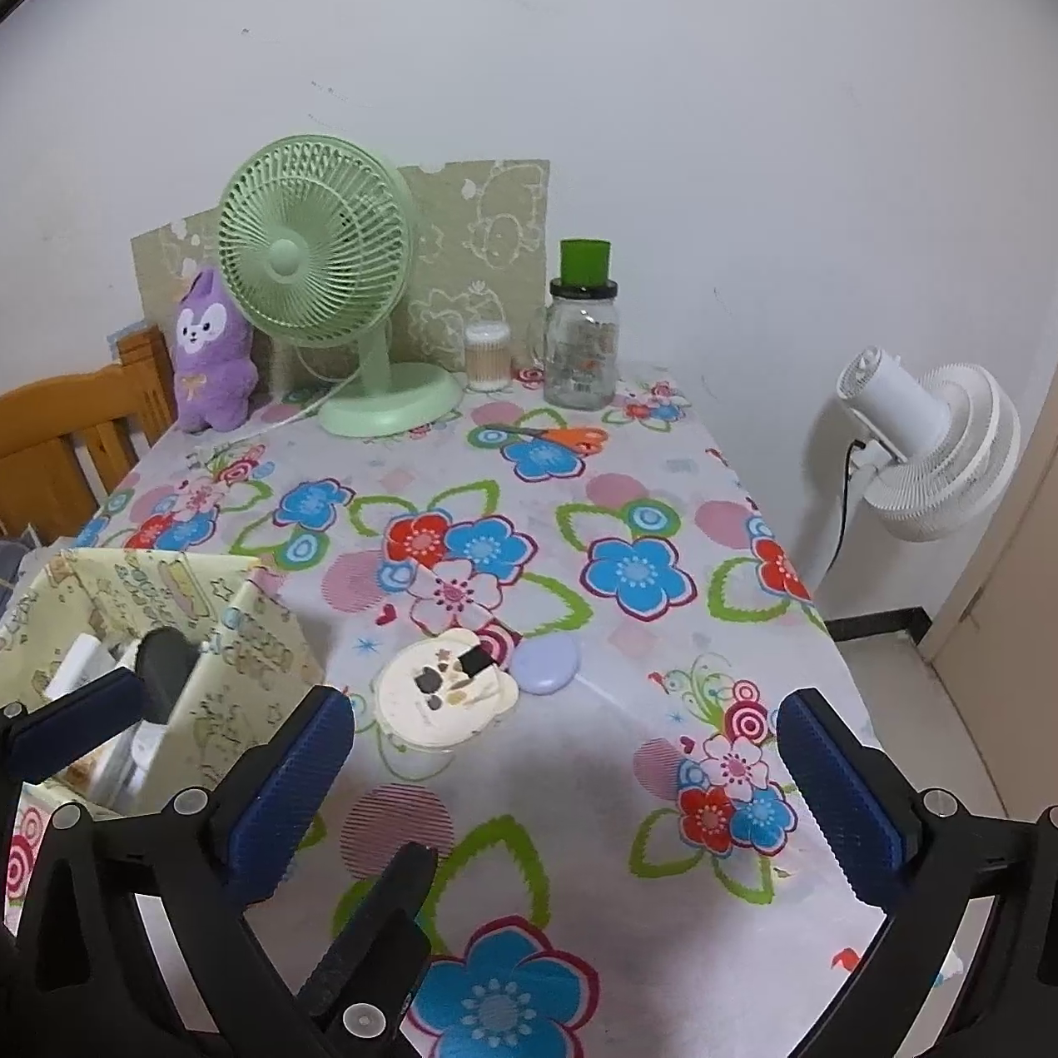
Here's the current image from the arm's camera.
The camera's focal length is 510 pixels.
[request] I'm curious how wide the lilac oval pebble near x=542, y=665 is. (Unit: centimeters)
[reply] ~4 centimeters.
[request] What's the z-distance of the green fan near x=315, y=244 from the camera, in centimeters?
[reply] ~34 centimeters.
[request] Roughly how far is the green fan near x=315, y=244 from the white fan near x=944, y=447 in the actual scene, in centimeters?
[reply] ~75 centimeters.
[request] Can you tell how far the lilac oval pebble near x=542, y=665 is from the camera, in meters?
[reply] ~0.29 meters.
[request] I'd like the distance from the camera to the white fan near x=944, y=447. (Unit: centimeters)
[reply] ~54 centimeters.
